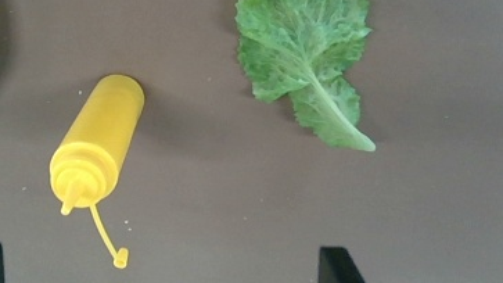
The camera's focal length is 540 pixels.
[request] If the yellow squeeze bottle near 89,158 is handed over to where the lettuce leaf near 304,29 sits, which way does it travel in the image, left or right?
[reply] right
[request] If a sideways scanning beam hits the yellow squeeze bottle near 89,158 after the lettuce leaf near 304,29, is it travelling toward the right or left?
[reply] left
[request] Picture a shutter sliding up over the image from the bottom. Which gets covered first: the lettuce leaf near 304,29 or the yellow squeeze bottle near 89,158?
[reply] the yellow squeeze bottle
